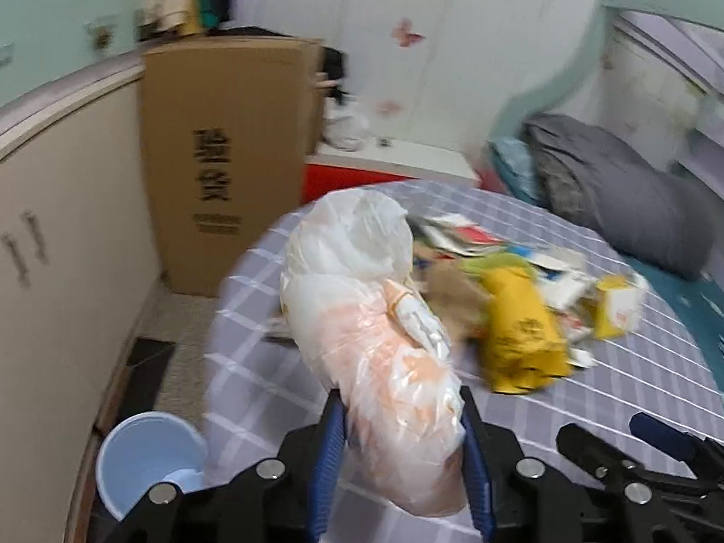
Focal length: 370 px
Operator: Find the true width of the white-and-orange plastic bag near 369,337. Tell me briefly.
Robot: Around 4 cm across.
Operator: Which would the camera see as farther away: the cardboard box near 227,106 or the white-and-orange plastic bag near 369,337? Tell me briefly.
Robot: Looks like the cardboard box.
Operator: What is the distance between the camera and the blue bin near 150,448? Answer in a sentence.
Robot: It's about 62 cm away.
